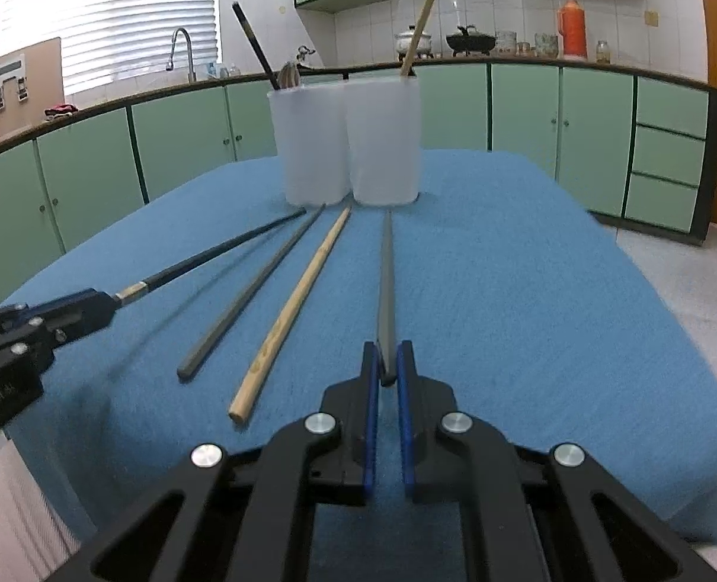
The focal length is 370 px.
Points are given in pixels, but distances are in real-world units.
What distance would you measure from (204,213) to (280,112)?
5.79 inches

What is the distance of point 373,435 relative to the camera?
0.086 meters

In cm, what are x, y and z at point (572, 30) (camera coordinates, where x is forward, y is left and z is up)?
(112.2, -95.3, 117.9)

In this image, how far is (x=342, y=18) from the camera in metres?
2.299

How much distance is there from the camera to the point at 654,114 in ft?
3.407

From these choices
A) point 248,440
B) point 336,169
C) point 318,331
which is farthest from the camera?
point 336,169

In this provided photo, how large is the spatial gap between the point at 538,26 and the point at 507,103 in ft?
2.387

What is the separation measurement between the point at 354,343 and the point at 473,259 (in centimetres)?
10.9

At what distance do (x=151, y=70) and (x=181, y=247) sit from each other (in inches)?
77.81

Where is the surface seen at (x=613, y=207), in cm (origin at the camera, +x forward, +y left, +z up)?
(137.9, -119.7, 37.9)

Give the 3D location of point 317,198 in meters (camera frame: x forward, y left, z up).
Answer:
(0.365, 0.043, 0.095)

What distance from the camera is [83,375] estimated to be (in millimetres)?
162

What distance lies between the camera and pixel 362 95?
0.293 metres

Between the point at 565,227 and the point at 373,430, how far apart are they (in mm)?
263

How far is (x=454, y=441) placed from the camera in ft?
0.259

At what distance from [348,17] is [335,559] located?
122.33 inches

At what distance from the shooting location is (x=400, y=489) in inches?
4.25

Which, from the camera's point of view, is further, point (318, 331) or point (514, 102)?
point (514, 102)

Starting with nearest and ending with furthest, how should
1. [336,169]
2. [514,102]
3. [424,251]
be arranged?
[424,251]
[336,169]
[514,102]

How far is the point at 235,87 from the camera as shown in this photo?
1461 millimetres

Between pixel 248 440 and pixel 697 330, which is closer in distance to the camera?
pixel 248 440

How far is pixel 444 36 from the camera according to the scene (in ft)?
6.310
